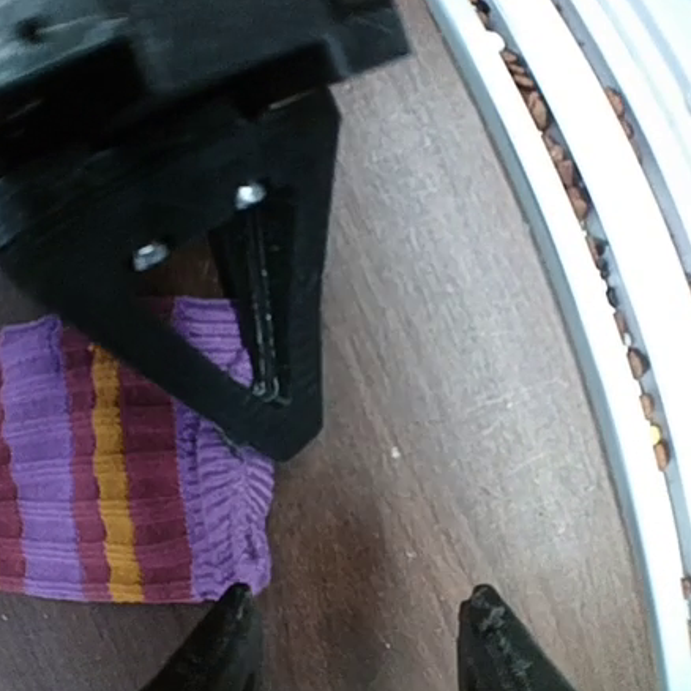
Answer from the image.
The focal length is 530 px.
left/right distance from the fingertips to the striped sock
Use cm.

left by 10.0

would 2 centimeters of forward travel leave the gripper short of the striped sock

yep

